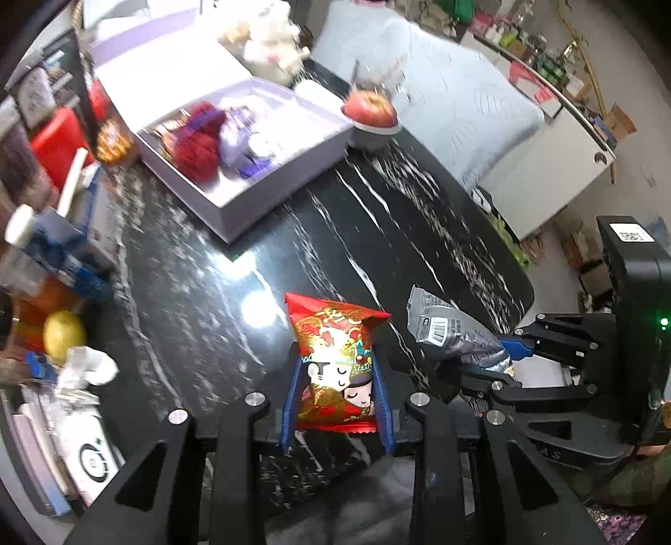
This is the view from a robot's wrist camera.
Between the surface at (x=510, y=350) and the table at (x=378, y=235), which is at greater depth?
table at (x=378, y=235)
Report the point-to-point distance between the table at (x=378, y=235) and the surface at (x=173, y=304). (Unit: inches) Digits only.
9.5
How far is the surface at (x=392, y=112) beyond the surface at (x=169, y=287) as seen from the camera in inches? Digits only.
3.1
quick q: the surface at (x=495, y=208) under 100 in from the cam? (yes/no)
Yes
How far away does the surface at (x=168, y=354) sit from the point where this was shot in inches? Digits only.
8.0
Where along the depth axis is the surface at (x=173, y=304), counting from the camera in inches? Digits only.
8.7
Guess how far the surface at (x=378, y=152) is from the lens. (Unit: inches) Digits only.
14.6
